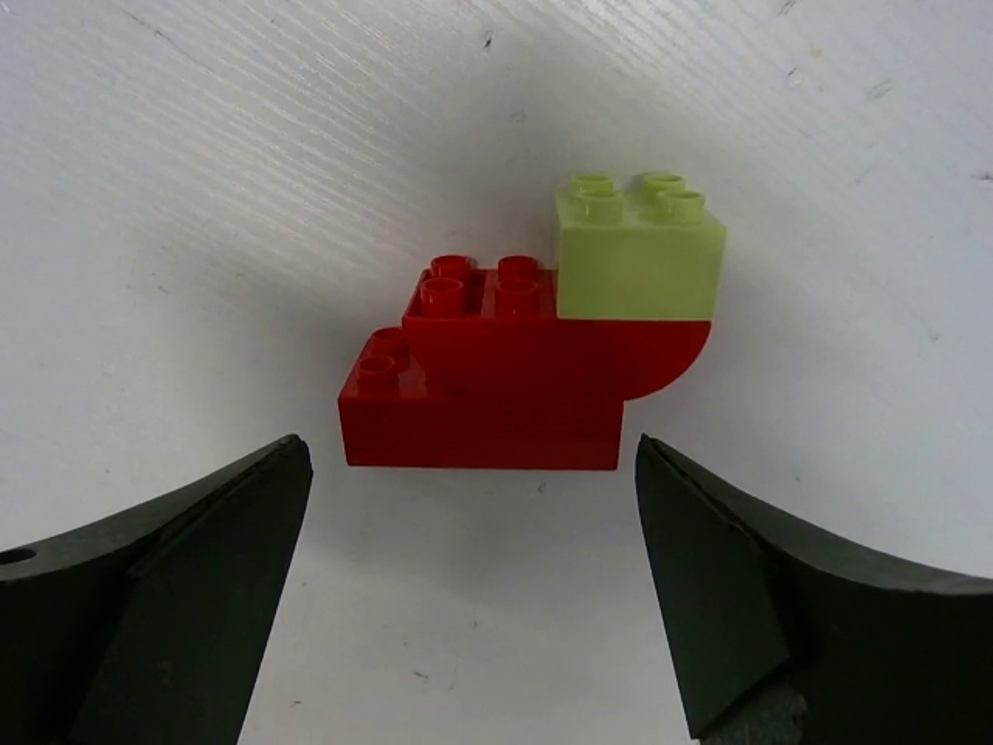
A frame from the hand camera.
Tell me how far into the scene the yellow-green lego sits, measured from the camera. Report lengths in m. Answer: 0.117 m
the yellow-green lego how wide
Report lengths in m. Answer: 0.032 m
